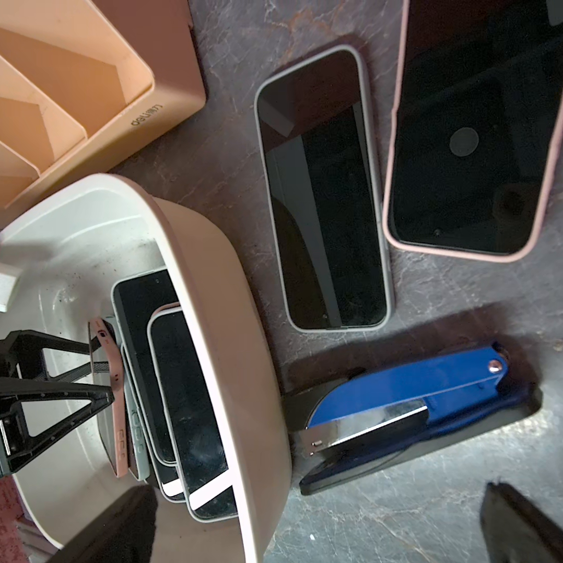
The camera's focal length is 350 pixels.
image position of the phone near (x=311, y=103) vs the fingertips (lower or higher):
higher
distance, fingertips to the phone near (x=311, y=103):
0.197 metres
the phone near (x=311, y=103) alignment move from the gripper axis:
0.004 metres to the left, then 0.096 metres up
